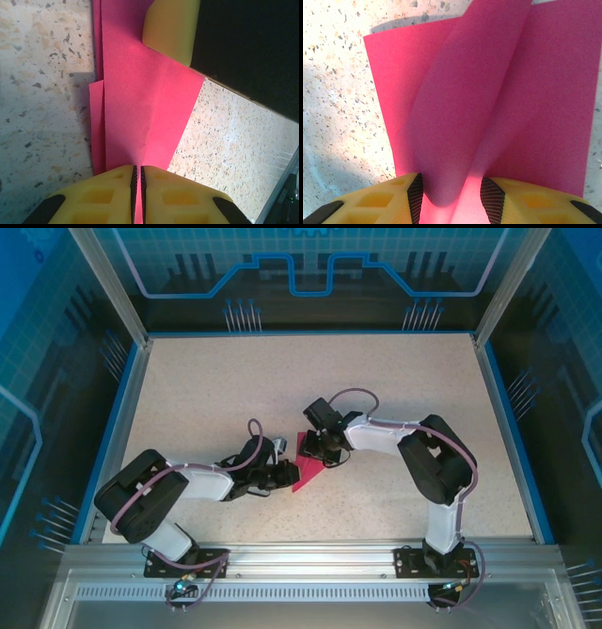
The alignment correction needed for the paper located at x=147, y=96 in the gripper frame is 0.2 in to the right and 1.1 in up.
